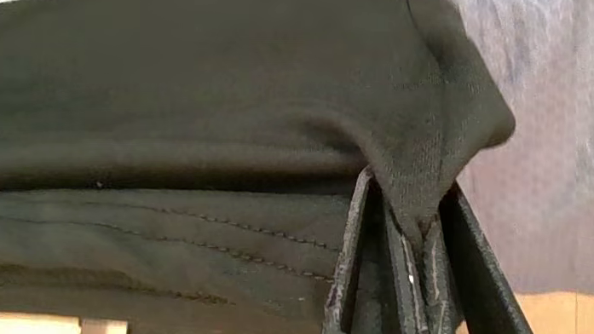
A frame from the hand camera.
What is the depth value of the spot at pixel (555, 245)? Roughly 32.0 cm
What is the depth value of the spot at pixel (571, 325)? Roughly 83.3 cm
What is the depth value of the spot at pixel (585, 305)? Roughly 82.5 cm
What is the depth value of the spot at pixel (571, 262)? Roughly 32.3 cm
